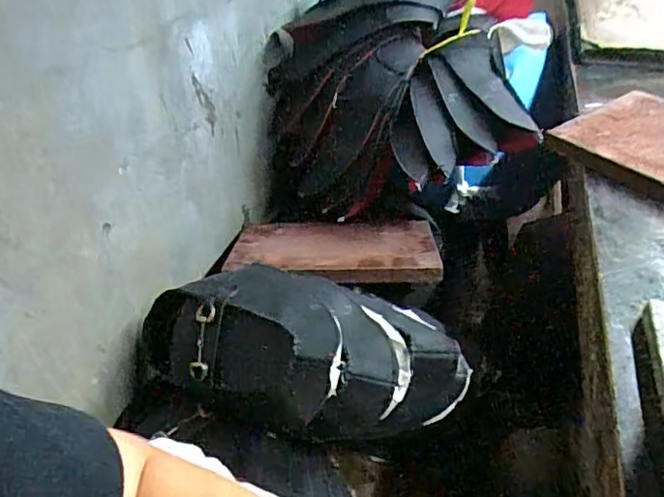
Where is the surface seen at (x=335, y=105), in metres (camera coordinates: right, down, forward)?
(0.005, -0.208, 0.818)

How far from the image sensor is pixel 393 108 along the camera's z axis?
0.751 meters

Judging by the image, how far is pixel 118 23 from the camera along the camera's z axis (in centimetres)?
55.2

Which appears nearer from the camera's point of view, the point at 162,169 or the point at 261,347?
the point at 261,347

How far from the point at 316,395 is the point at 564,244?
56.1cm

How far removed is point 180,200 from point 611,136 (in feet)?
1.704

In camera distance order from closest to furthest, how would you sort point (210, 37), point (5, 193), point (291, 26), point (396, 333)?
point (5, 193)
point (396, 333)
point (210, 37)
point (291, 26)

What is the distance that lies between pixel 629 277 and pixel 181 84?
1.734 ft

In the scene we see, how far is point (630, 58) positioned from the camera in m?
0.844

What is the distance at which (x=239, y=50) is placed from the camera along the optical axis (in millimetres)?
819

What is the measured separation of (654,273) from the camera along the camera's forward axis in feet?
1.650

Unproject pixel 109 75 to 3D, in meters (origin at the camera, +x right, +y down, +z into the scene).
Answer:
(-0.217, -0.169, 0.549)

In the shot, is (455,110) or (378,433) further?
(455,110)

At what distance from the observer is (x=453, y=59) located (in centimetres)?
78.3

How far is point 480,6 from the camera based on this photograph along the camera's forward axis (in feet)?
2.919

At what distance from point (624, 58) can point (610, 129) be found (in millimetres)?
267

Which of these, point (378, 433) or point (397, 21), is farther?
point (397, 21)

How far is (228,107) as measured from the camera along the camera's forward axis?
0.797 m

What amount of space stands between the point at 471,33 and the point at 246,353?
581 millimetres

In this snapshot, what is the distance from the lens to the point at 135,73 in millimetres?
593

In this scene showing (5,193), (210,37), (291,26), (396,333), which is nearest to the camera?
(5,193)

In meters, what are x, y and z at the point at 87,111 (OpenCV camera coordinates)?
(-0.231, -0.130, 0.531)

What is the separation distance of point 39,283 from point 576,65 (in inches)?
31.57
